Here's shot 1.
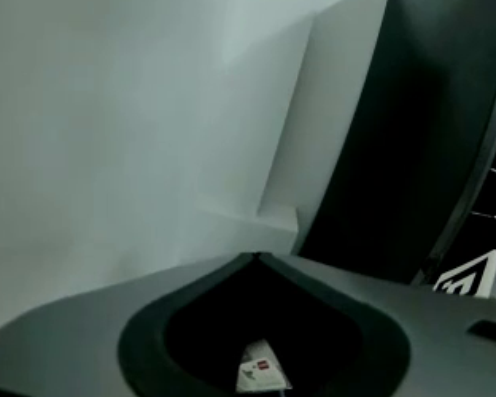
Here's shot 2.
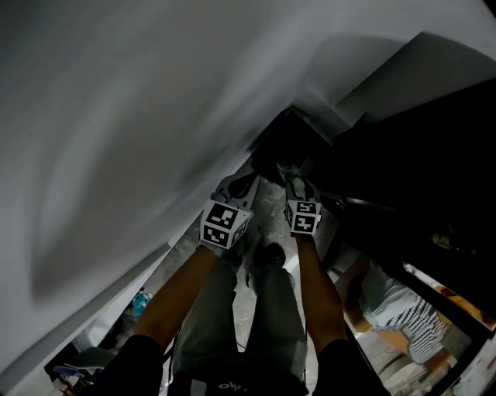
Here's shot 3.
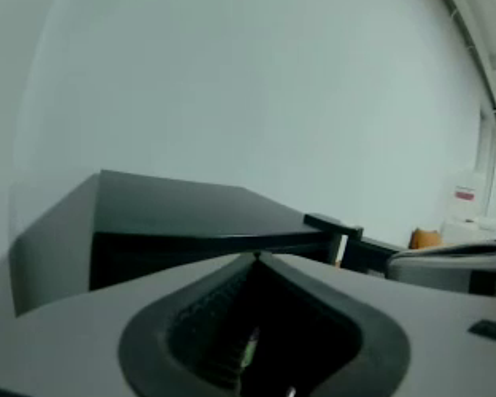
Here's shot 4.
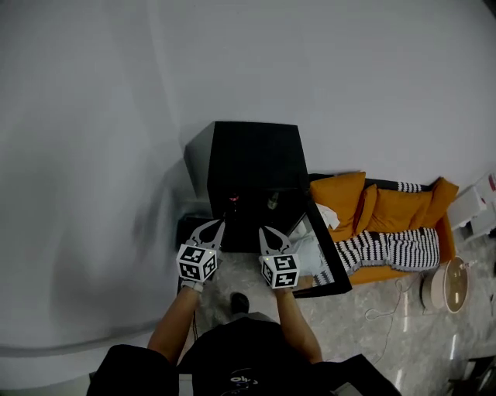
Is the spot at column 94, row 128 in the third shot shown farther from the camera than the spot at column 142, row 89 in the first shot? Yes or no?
Yes
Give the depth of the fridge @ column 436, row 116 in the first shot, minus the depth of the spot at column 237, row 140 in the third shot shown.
-373mm
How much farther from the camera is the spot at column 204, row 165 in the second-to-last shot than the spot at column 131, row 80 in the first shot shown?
271mm
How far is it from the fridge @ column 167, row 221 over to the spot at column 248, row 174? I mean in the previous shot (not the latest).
429mm
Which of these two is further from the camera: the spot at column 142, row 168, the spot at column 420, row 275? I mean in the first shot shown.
The spot at column 142, row 168
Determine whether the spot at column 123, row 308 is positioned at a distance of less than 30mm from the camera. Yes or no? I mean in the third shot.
No
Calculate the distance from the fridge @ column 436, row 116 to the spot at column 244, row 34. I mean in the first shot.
363mm
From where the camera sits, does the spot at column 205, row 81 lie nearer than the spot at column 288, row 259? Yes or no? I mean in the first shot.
No
